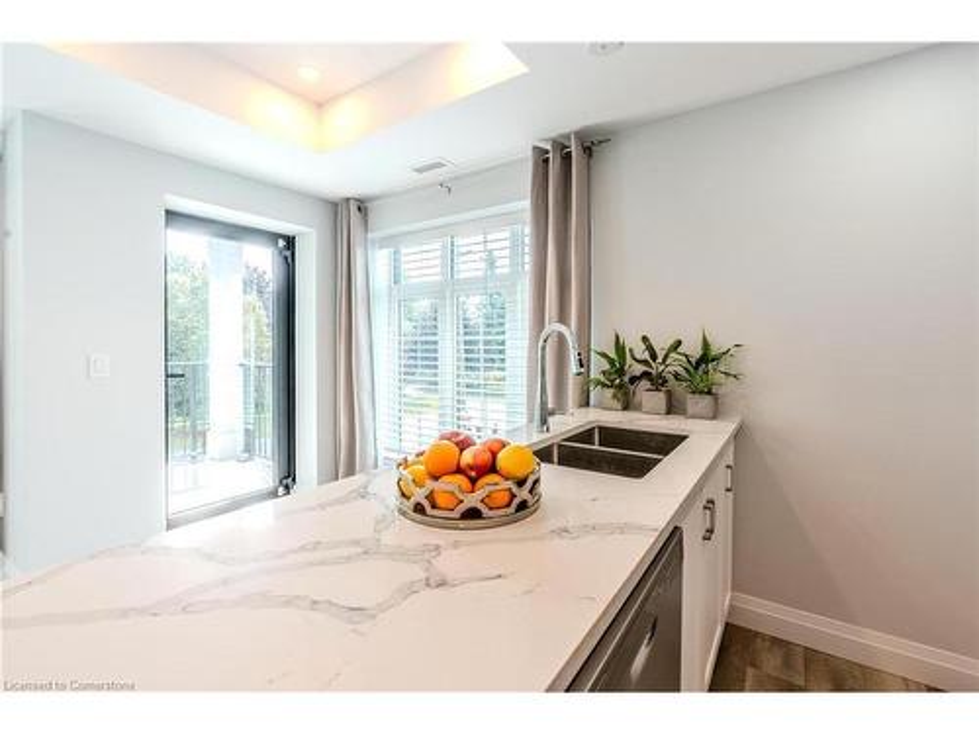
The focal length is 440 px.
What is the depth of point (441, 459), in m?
0.897
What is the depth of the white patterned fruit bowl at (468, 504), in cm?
84.4
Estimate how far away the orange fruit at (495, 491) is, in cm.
84.9
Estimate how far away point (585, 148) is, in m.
2.244
